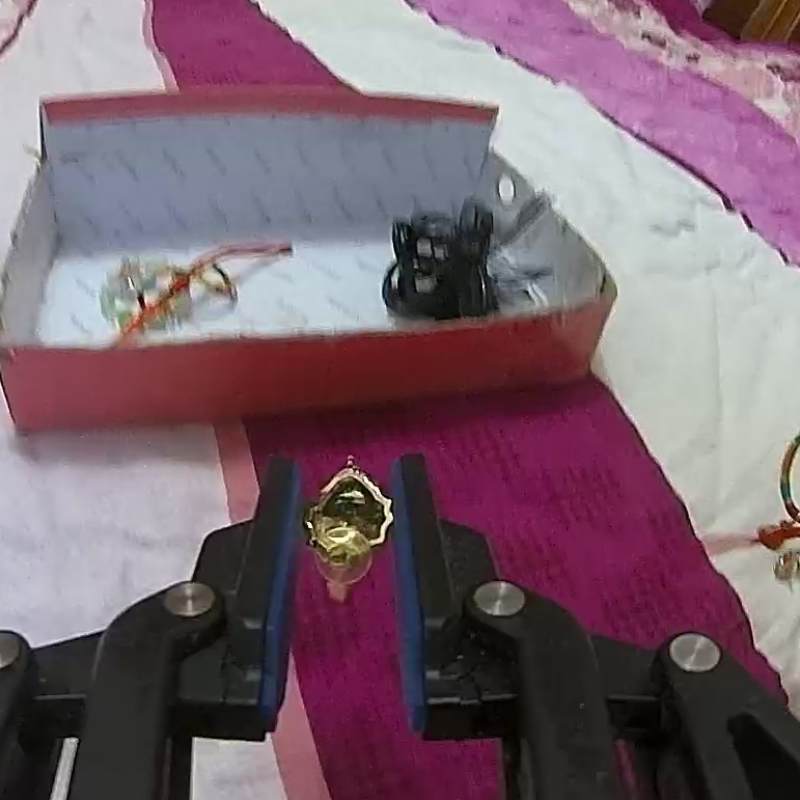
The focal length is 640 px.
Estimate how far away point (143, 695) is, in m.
0.061
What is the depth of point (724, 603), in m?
0.203
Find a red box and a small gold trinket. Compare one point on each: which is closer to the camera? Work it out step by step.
Red box: pixel (164, 176), depth ≈ 35.0 cm
Small gold trinket: pixel (349, 519), depth ≈ 11.6 cm
Depths: 11.6 < 35.0
Closer to the camera: small gold trinket
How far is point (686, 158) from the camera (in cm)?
55.9
